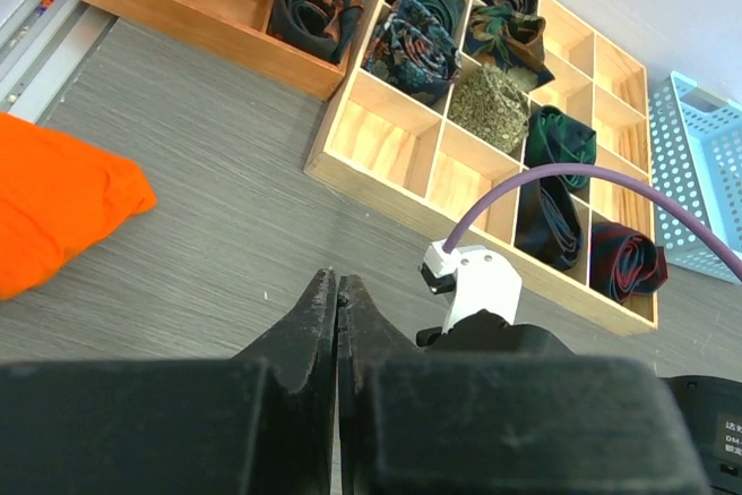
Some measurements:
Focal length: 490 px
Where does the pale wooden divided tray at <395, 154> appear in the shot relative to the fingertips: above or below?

Above.

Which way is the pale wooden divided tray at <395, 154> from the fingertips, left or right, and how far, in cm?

Right 5.9 cm.

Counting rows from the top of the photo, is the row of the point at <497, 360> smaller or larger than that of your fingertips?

Larger.

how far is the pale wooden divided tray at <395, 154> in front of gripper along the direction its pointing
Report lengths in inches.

12.6 in.

